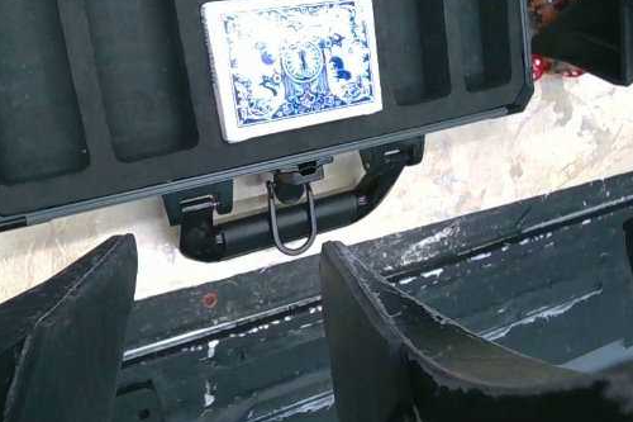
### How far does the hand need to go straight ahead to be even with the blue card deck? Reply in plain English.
For the fingertips to be even with the blue card deck, the arm must advance 14.3 centimeters.

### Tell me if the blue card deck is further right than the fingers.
Yes

